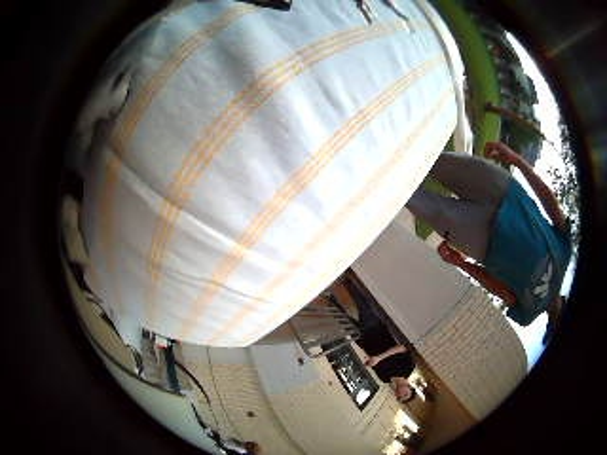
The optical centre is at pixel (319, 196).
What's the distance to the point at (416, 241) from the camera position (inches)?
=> 51.4
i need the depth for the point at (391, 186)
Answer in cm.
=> 16.8
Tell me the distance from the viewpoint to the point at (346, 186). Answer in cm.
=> 13.4
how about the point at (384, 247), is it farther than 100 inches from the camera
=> no
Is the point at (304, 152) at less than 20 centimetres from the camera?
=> yes
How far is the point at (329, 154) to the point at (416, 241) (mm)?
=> 1640
